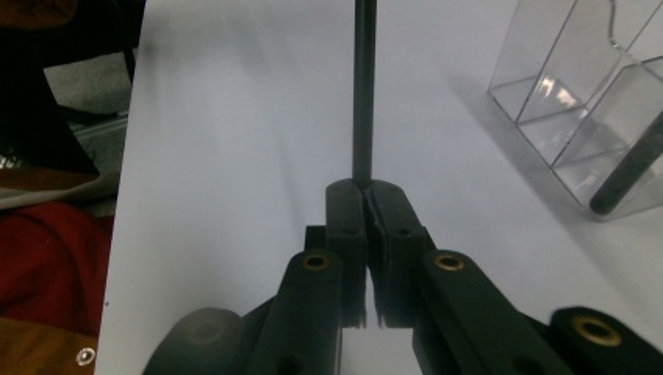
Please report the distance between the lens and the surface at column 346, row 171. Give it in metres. 0.239 meters
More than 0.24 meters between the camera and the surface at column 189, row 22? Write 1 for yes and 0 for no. 1
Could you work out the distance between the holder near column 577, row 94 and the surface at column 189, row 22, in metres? 0.369 meters
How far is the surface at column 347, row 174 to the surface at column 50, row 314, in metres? 0.234 meters
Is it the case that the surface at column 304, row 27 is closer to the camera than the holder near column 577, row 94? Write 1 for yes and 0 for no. 0
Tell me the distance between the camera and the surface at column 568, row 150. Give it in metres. 0.200 meters
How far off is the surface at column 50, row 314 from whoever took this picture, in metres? 0.240 meters
